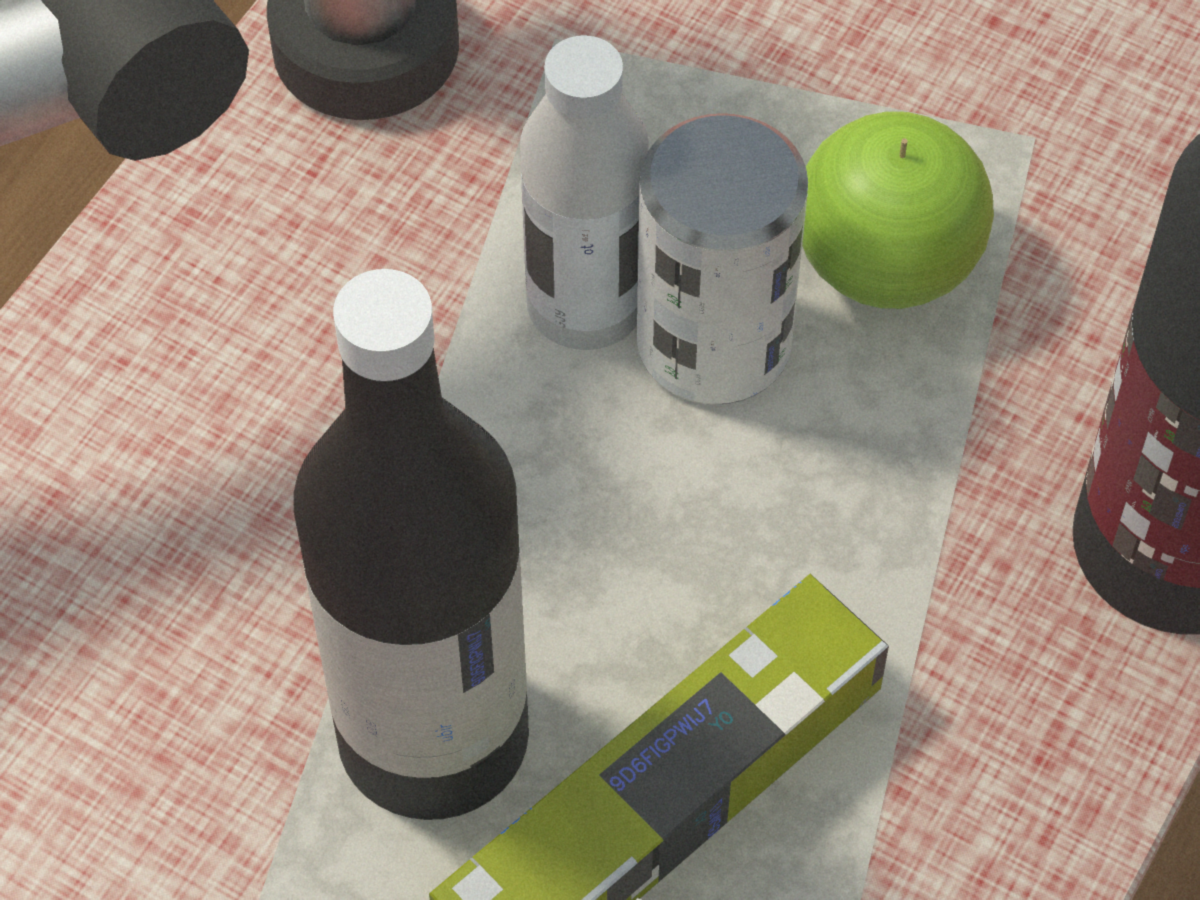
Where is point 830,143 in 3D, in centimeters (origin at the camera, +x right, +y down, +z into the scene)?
(9.7, -12.8, 120.2)

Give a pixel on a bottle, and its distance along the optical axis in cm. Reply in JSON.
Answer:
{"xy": [413, 569], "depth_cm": 94.9}

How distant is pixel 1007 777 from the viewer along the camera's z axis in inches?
44.27

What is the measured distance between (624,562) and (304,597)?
131 mm

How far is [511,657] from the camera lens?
1.041 meters

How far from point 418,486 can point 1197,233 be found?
0.903ft

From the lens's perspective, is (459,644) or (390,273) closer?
(390,273)

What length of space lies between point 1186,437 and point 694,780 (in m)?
0.223

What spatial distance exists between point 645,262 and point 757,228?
61 millimetres

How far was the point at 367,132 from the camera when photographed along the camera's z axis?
1.286 metres

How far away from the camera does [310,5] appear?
1.261 m

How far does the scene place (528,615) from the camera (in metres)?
1.160

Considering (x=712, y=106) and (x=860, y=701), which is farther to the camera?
(x=712, y=106)

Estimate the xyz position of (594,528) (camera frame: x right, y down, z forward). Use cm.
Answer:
(-0.2, 3.2, 118.1)

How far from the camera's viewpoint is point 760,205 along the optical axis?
1.115m

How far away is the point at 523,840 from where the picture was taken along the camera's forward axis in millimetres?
1067

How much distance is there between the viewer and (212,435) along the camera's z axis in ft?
3.953

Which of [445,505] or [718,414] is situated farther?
[718,414]
